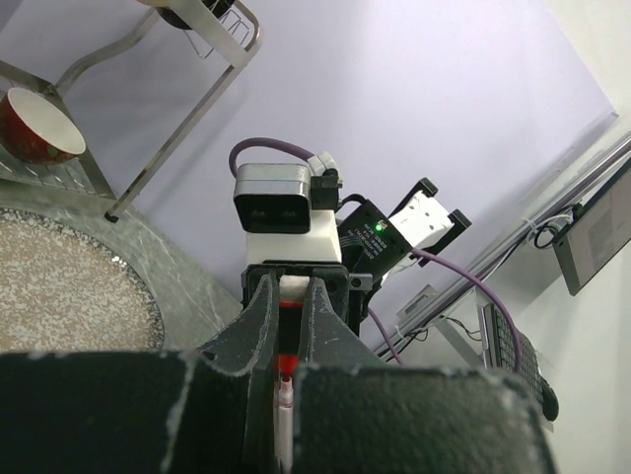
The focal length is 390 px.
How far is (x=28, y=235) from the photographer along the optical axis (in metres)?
0.482

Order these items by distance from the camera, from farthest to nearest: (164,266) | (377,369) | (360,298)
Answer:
(164,266), (360,298), (377,369)

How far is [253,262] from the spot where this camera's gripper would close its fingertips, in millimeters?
90

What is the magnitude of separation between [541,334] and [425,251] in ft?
2.174

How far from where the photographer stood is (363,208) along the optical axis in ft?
1.034

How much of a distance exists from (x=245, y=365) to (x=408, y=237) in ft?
1.405

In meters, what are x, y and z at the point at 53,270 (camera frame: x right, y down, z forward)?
(-0.323, 0.038, 0.474)

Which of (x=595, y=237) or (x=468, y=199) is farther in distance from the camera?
(x=468, y=199)

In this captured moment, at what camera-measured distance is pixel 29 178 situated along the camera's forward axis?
546 millimetres

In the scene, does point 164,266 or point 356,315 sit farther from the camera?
point 164,266

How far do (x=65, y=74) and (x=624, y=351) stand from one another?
4.731 feet

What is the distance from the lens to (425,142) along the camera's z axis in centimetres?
80.4

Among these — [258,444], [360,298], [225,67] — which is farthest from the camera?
[225,67]

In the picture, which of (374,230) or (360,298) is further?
(374,230)

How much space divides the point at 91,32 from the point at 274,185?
77.4 centimetres

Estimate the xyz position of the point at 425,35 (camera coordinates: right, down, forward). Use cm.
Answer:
(21.8, -40.1, 75.2)

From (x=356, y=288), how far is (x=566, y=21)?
0.840 m

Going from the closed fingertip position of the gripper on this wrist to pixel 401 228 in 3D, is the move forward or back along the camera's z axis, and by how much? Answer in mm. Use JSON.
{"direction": "forward", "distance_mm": 330}

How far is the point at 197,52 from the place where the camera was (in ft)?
2.366

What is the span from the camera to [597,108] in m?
0.800

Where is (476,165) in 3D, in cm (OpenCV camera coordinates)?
(34.7, -15.8, 81.9)

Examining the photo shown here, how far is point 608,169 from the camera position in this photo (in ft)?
2.405

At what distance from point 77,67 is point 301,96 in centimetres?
41.9

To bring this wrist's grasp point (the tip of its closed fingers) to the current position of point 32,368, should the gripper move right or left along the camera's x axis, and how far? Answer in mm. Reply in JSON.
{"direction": "left", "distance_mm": 19}

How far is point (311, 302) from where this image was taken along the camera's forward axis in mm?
113

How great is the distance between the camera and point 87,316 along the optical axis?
46.1 centimetres

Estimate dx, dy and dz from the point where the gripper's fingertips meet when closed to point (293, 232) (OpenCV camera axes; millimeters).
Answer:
(-6, -22, 80)
